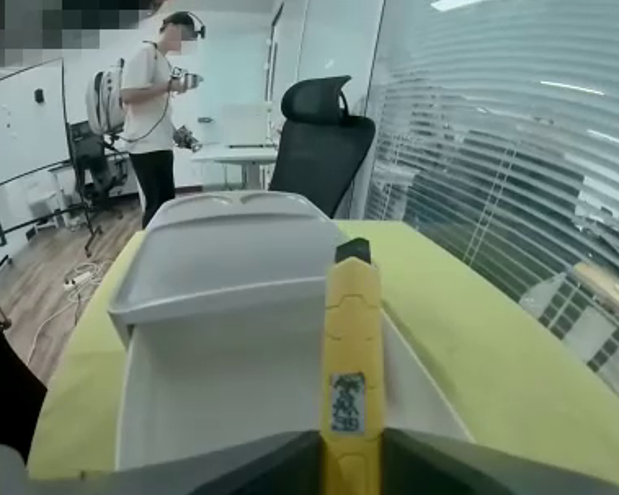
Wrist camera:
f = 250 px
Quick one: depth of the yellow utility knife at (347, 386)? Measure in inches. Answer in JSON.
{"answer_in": 3.8}
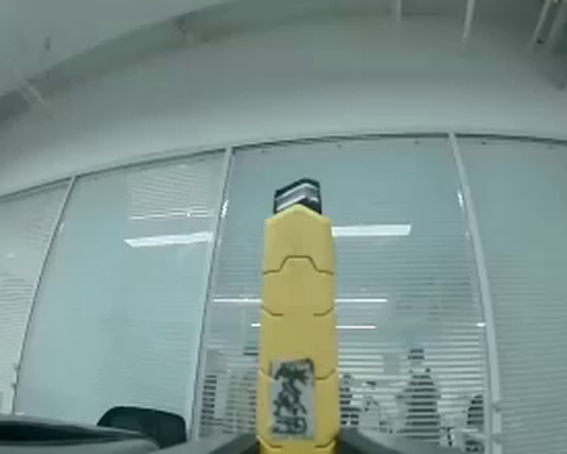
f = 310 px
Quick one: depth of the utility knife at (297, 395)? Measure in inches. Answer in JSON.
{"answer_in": 3.9}
